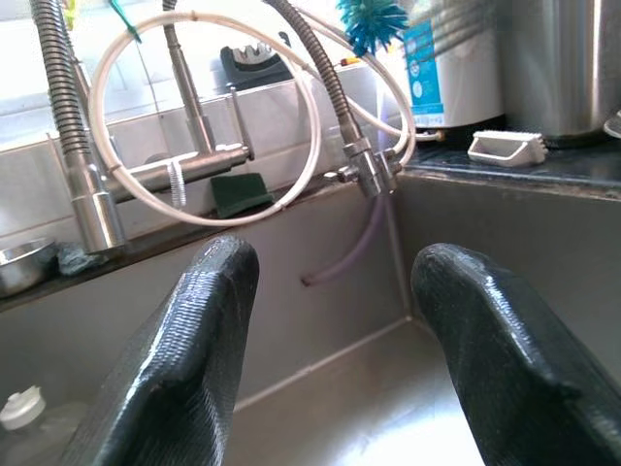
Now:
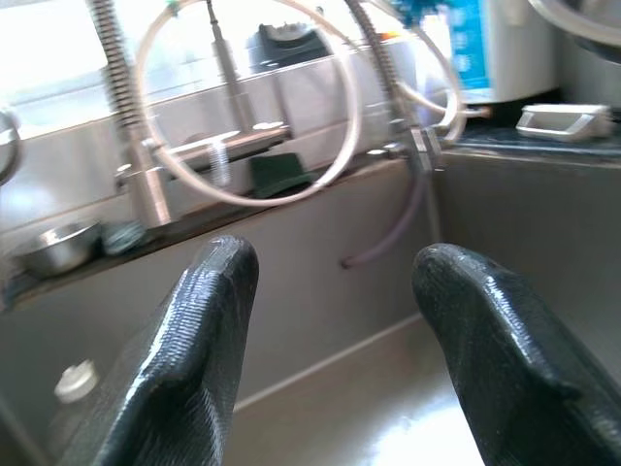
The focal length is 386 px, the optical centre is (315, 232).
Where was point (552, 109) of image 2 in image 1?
[496, 135]
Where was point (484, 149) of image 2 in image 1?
[436, 171]
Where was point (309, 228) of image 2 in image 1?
[270, 247]
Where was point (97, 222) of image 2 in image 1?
[52, 242]
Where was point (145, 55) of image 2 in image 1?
[104, 76]
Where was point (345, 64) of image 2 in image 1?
[308, 87]
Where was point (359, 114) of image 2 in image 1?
[321, 135]
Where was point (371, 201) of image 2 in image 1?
[331, 220]
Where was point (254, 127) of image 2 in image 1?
[215, 148]
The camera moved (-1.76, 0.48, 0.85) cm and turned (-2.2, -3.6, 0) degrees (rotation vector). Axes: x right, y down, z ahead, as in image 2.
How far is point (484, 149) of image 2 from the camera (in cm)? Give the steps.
Same point in image 1: (436, 171)
Lens distortion: small
With the camera's turn undone = (436, 171) rotated by (2.2, 3.6, 0) degrees = (464, 154)
Parallax in x = 464 − 484 = -20 px
Pixels from centre = 464 − 315 = 149 px
Depth = (focal length × move right − pixels from centre × move ahead) / parallax = (386 × (-1.76) − 149 × 0.85) / (-20) = (-679.36 − 126.65) / (-20) = -806.01 / (-20) = 40.3 cm
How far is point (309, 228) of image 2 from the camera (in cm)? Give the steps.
Same point in image 1: (270, 247)
Lens distortion: small
With the camera's turn undone = (270, 247) rotated by (2.2, 3.6, 0) degrees = (294, 232)
Parallax in x = 294 − 309 = -15 px
Pixels from centre = 294 − 315 = -21 px
Depth = (focal length × move right − pixels from centre × move ahead) / parallax = (386 × (-1.76) − (-21) × 0.85) / (-15) = (-679.36 − (-17.85)) / (-15) = -661.51 / (-15) = 44.1 cm
